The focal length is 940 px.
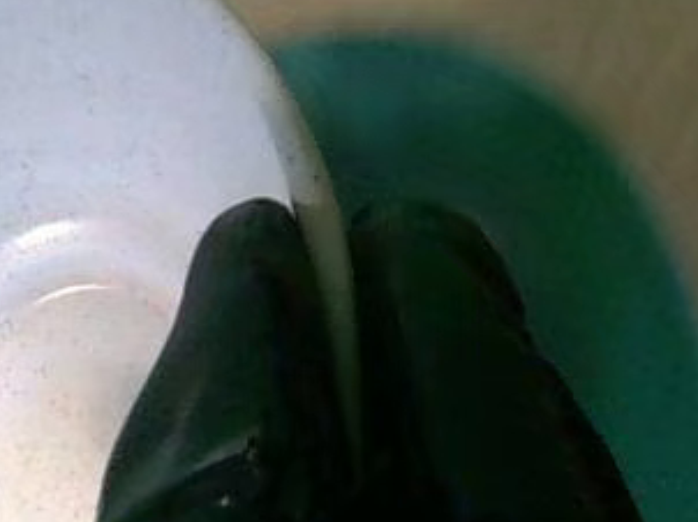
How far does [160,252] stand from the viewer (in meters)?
0.145

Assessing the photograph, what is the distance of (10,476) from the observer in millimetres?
155

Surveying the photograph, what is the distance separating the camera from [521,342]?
7.4cm

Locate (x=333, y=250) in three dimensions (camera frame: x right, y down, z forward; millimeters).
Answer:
(-1, -1, 82)

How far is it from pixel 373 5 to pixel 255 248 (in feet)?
0.684

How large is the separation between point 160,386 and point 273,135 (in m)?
0.029

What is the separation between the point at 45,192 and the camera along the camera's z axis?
6.18 inches

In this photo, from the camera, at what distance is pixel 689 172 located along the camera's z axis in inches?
7.67

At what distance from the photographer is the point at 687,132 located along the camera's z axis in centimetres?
19.9

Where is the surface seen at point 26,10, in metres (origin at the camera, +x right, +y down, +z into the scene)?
(-0.049, -0.038, 0.137)

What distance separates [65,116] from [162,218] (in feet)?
0.080

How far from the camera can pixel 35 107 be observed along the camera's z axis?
0.490ft

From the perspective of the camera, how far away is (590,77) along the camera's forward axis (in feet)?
0.716

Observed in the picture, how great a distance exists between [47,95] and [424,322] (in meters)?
0.097

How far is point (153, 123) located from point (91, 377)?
43mm

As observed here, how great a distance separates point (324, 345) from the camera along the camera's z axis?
74 millimetres

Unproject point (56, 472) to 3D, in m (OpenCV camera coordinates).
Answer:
(-0.047, 0.034, 0.150)
